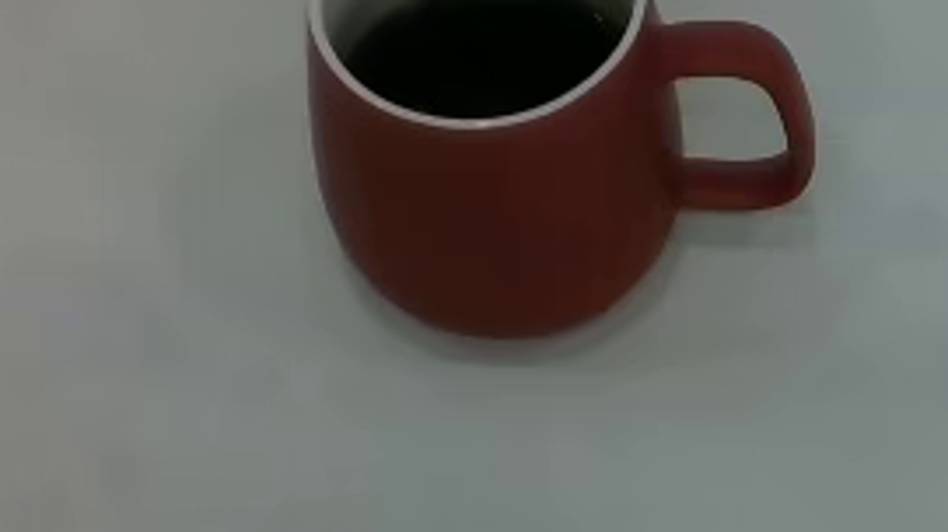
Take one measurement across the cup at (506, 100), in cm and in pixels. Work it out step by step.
Real size ≈ 9.9 cm
Opposite edges: (327, 209), (656, 10)
Size in the image = √((656 - 327)² + (209 - 10)²) = 385 px
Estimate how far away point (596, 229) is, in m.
0.524
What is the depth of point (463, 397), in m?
0.549
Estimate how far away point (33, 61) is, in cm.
59.9
